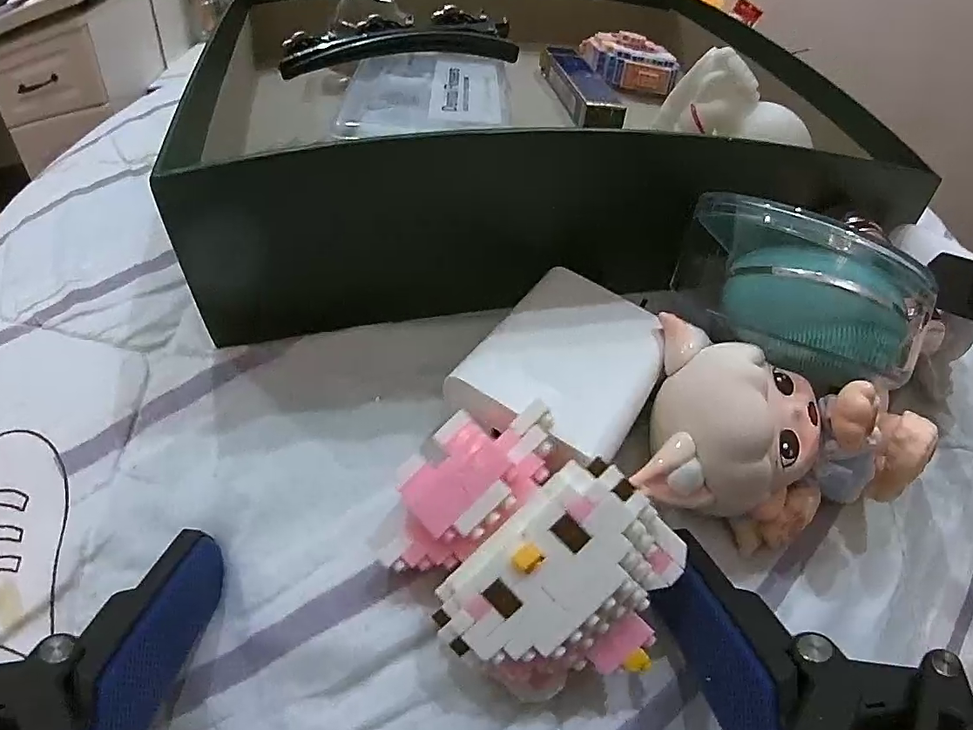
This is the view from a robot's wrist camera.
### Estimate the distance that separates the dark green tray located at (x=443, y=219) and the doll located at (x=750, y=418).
~7.9 centimetres

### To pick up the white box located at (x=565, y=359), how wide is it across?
roughly 3.7 centimetres

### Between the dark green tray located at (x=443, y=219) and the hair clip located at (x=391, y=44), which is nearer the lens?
Should be the dark green tray.

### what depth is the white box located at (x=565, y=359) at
It's about 11.3 centimetres away.

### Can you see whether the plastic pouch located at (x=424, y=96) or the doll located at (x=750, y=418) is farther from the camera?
I'd go with the plastic pouch.

